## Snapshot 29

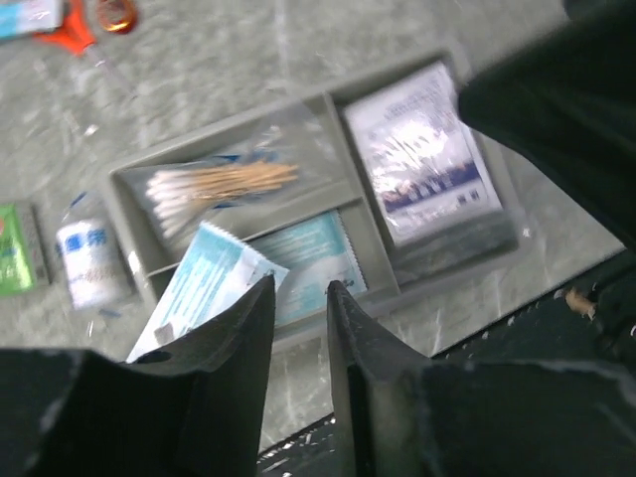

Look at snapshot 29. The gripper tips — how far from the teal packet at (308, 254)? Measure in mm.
115 millimeters
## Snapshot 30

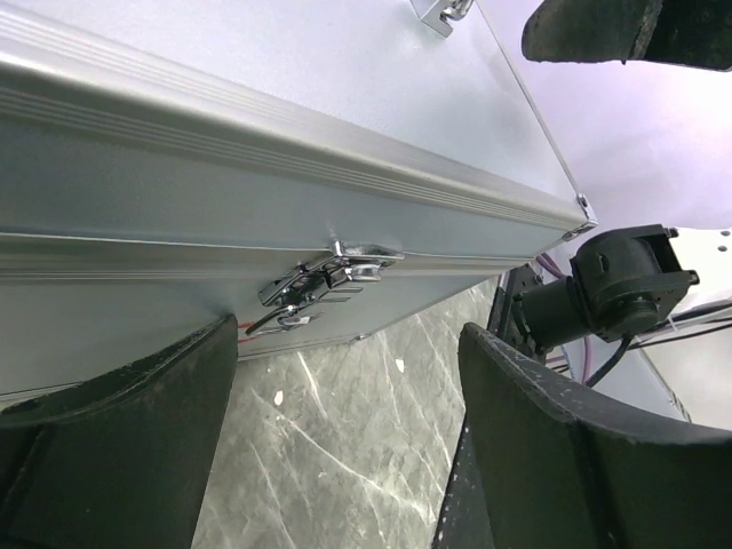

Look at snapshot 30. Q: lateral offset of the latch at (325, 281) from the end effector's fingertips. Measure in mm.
Left by 5 millimeters
